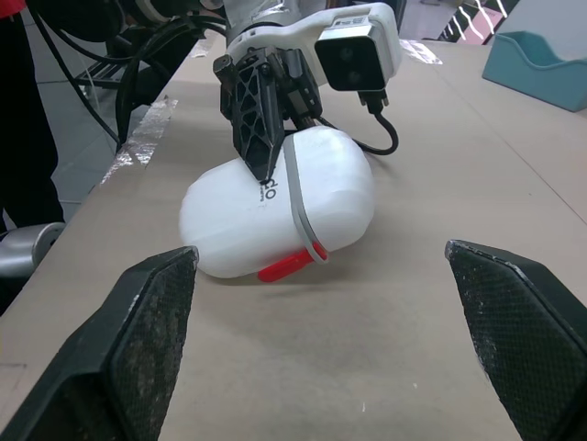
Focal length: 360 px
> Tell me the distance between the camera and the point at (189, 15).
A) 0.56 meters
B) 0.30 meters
B)
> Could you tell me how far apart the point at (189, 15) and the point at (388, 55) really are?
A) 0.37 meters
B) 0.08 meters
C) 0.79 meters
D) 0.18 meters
D)
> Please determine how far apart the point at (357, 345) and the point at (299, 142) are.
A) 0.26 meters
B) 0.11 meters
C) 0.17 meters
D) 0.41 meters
B)
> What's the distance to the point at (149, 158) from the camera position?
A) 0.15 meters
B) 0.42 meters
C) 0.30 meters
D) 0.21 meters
C)
